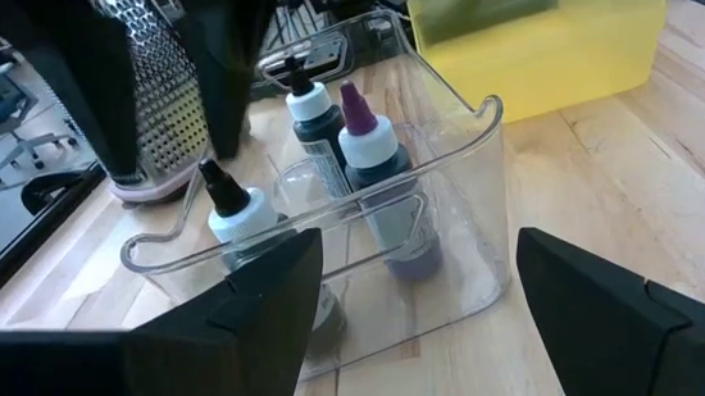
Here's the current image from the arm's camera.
Relative to the gripper, the white cap seen at <369, 149> is on the left.
In the photo, the red nozzle cap seen at <360, 119> is found to the left of the gripper.
Along the tool axis, the red nozzle cap seen at <360, 119> sits beyond the tool tip by 10 cm.
Looking through the wrist camera, the vertical separation between the gripper's forward line and the red nozzle cap seen at <360, 119> is 1 cm up.
